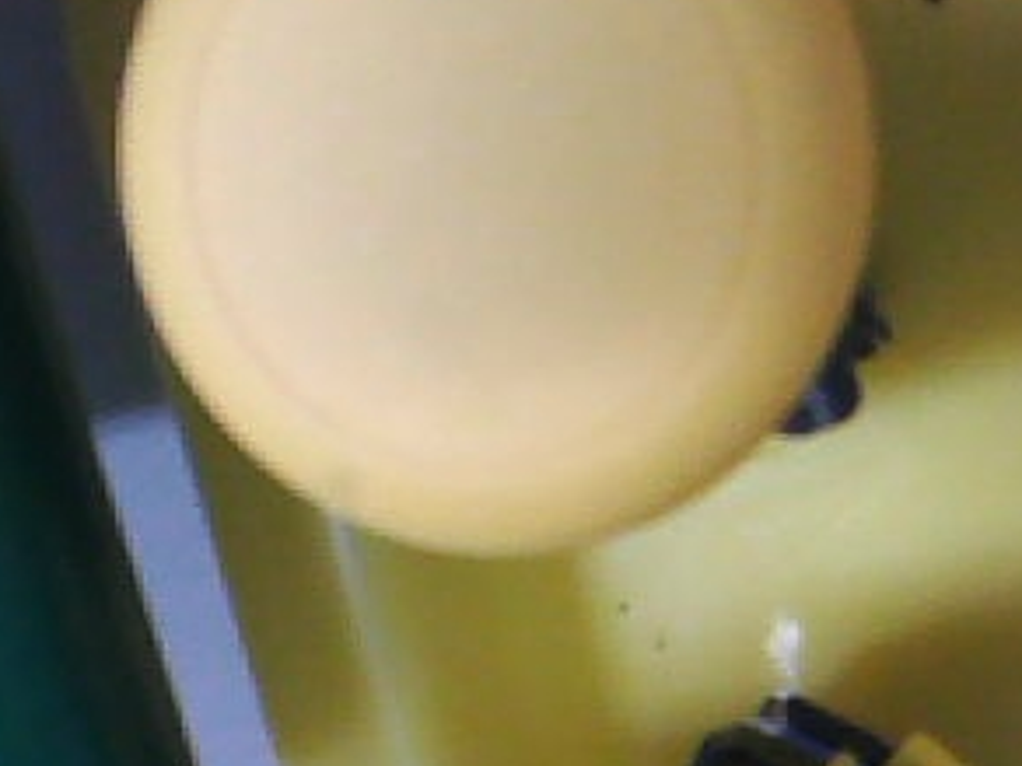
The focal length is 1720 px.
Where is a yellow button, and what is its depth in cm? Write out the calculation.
Pixel: (495, 117)
Edges: (124, 194), (869, 194)
Apparent span = 869 - 124 = 745 px
Actual span ~ 3.9 cm
Depth = focal length * actual span / apparent span = 1720 * 3.9 / 745 = 9.0 cm
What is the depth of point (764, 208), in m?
0.085
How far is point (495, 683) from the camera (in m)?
0.154
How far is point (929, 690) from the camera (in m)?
0.166
